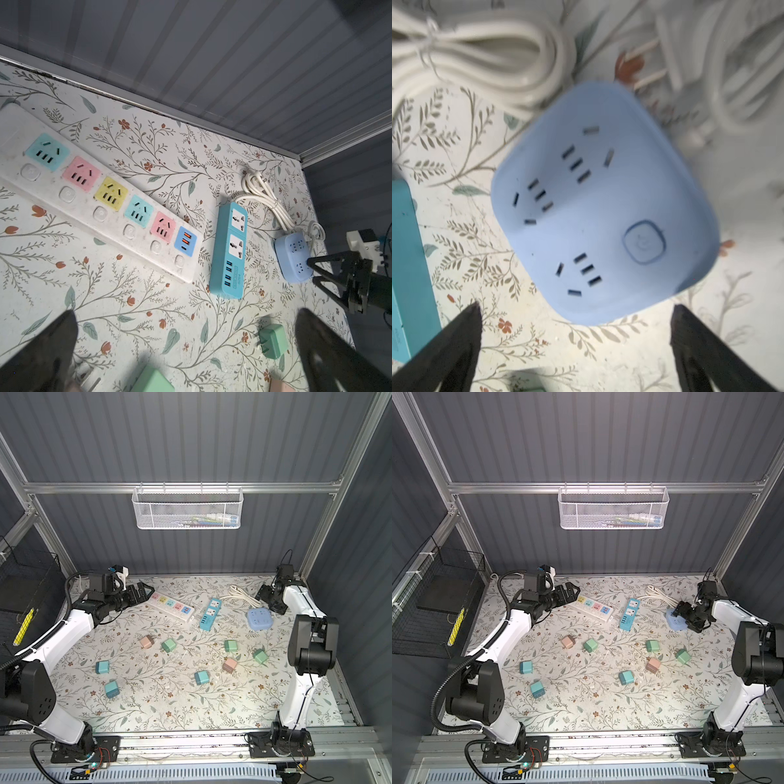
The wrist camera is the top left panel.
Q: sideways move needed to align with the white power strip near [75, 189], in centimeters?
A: Left 12.8 centimeters
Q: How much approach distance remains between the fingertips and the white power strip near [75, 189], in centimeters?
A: 17.7 centimeters
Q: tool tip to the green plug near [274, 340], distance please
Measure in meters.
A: 0.375 meters
